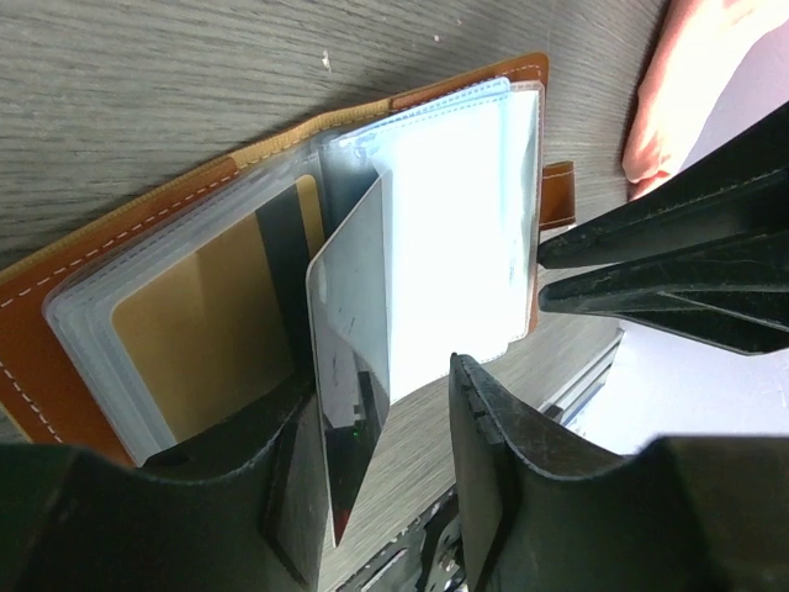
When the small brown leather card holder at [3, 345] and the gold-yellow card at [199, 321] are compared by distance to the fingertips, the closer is the gold-yellow card.
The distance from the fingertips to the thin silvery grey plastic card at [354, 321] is 2.1 cm.
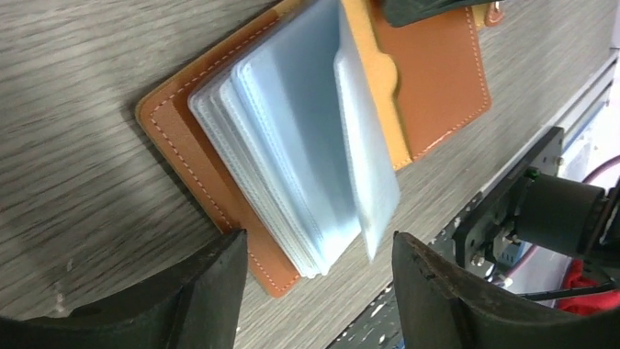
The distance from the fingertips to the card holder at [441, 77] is 10.4 cm.
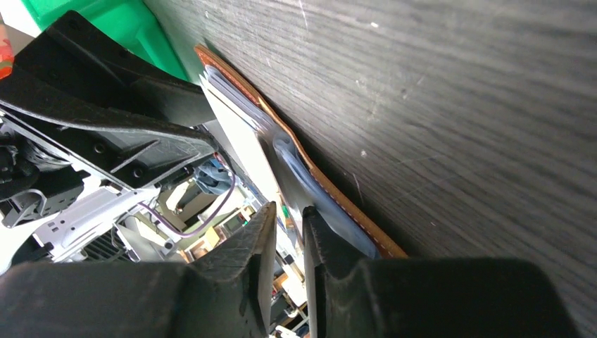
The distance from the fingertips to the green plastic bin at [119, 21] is 22.5 cm.
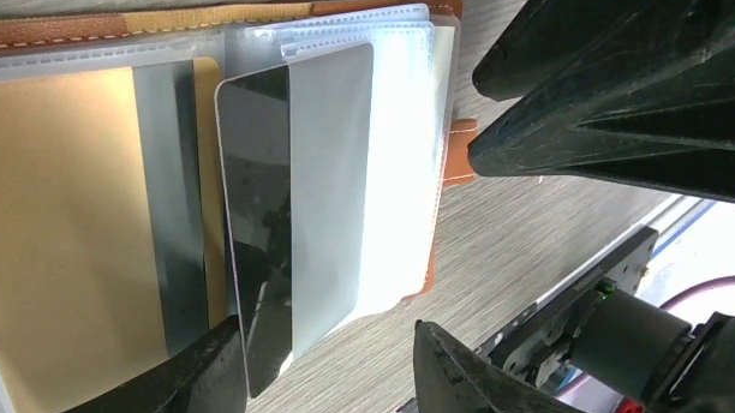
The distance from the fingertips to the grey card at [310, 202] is 3.6 cm.
